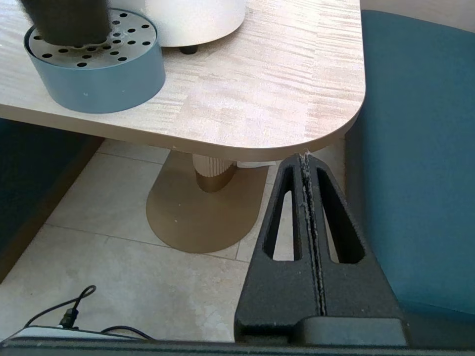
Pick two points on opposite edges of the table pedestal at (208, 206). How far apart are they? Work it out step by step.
Actual span ≈ 39.4 cm
Opposite edges: (148, 196), (257, 214)
Span in pixels = √((257 − 148)² + (214 − 196)²) = 110 px
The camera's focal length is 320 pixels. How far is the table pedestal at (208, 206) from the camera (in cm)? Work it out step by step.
Depth = focal length × actual span ÷ span in pixels = 320 × 39.4 ÷ 110 = 114.6 cm
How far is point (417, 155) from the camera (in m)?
0.739
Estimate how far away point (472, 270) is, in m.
0.568
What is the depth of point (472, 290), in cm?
55.0
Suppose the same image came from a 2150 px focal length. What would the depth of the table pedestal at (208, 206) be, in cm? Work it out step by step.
Depth = focal length × actual span ÷ span in pixels = 2150 × 39.4 ÷ 110 = 770.1 cm
